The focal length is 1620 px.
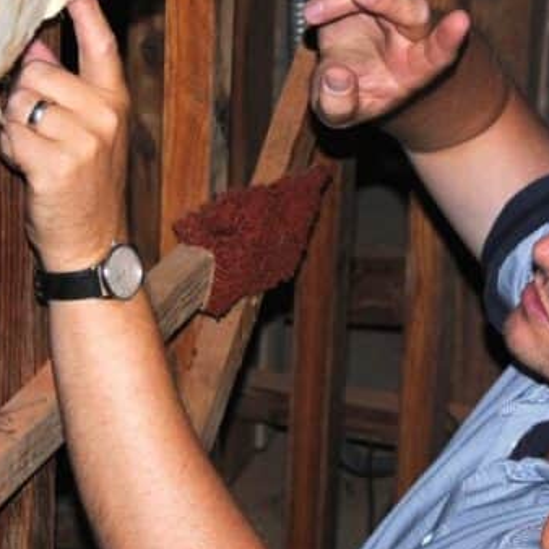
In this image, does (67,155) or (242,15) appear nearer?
(67,155)

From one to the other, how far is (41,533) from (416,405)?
1300mm

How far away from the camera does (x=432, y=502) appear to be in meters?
2.25

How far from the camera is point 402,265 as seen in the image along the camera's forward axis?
13.4 ft

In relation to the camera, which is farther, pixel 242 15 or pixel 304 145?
pixel 242 15

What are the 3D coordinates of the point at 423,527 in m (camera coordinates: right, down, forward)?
(0.21, 0.35, 2.25)

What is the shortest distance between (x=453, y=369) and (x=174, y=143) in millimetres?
1678

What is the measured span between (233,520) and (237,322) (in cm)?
59

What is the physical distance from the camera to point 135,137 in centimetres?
304

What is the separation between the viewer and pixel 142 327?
5.56 ft

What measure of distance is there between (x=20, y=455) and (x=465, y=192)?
99 centimetres

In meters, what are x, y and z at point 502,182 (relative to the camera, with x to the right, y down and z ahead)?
(0.35, -0.14, 2.49)

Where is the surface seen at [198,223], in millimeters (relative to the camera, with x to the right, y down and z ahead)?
(-101, -69, 2166)

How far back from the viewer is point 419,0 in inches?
88.4

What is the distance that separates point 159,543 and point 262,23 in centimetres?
217

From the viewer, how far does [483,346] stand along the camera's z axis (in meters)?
3.68

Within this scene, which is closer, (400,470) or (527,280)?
(527,280)

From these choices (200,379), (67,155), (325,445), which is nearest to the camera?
(67,155)

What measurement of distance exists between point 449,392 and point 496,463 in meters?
1.42

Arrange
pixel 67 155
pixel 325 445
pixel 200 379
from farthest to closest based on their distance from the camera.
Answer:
pixel 325 445 > pixel 200 379 > pixel 67 155

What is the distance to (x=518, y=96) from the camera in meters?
2.56

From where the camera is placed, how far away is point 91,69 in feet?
5.41

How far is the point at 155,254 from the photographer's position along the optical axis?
9.73ft
